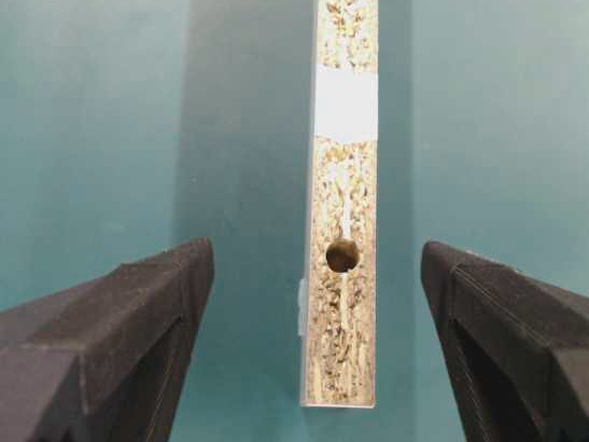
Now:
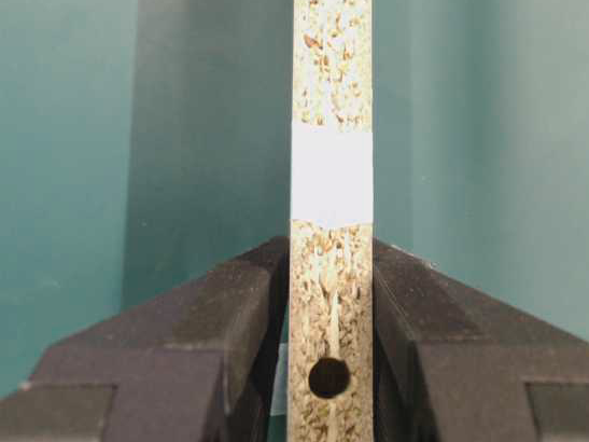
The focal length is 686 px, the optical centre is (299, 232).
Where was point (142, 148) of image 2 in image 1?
[193, 119]
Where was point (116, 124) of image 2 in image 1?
[172, 100]
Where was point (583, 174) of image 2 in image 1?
[559, 143]
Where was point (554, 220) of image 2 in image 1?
[536, 180]
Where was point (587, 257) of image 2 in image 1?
[565, 211]
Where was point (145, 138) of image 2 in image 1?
[196, 111]
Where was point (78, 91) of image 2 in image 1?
[141, 73]
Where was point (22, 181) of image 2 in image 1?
[93, 144]
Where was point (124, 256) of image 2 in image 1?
[177, 205]
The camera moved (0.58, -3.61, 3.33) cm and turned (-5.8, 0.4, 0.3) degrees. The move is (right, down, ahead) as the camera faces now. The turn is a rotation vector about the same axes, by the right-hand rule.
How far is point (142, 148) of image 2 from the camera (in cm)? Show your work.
Same point in image 1: (193, 119)
Lens distortion: small
Corrected for the turn = (193, 119) rotated by (5.8, -0.4, -0.3) degrees = (185, 47)
Disparity in y = 47 - 148 = -101 px
Pixels from centre = 47 - 232 = -185 px
Depth = (focal length * move down - pixels from centre * move ahead) / disparity = (686 * (-3.61) - (-185) * 3.33) / (-101) = (-2476.46 - (-616.05)) / (-101) = -1860.41 / (-101) = 18.4 cm
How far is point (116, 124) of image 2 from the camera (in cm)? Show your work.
Same point in image 1: (172, 100)
Lens distortion: small
Corrected for the turn = (172, 100) rotated by (5.8, -0.4, -0.3) degrees = (163, 27)
Disparity in y = 27 - 124 = -97 px
Pixels from centre = 27 - 232 = -205 px
Depth = (focal length * move down - pixels from centre * move ahead) / disparity = (686 * (-3.61) - (-205) * 3.33) / (-97) = (-2476.46 - (-682.65)) / (-97) = -1793.81 / (-97) = 18.5 cm
